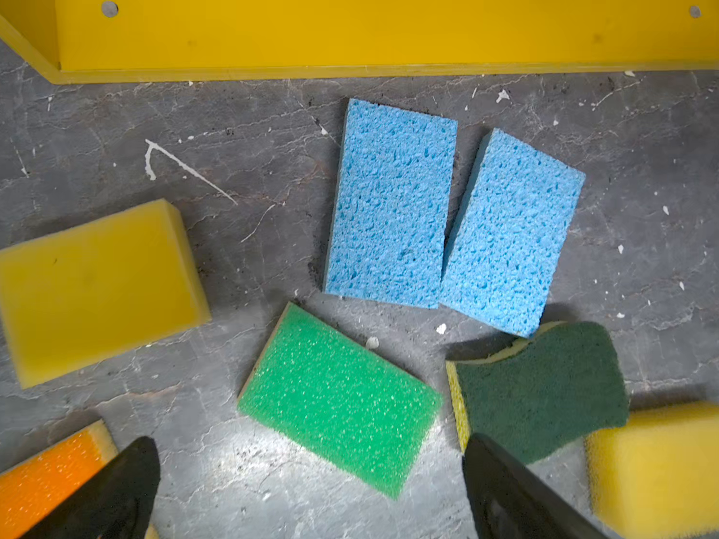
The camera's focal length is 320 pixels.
Operator: Suppose the image were accidentally flipped horizontally. Would the yellow foam sponge at [677, 470] then show up to the left or right of the light blue sponge at [398, 145]?
Robot: left
Operator: Exchanging the yellow foam sponge at [677, 470] with the bright green sponge at [324, 391], does the bright green sponge at [324, 391] travel toward the image's right or left side?
Robot: right
Operator: Is the gripper's left side, from the camera's view, the side facing the light blue sponge at [398, 145]?
Robot: no
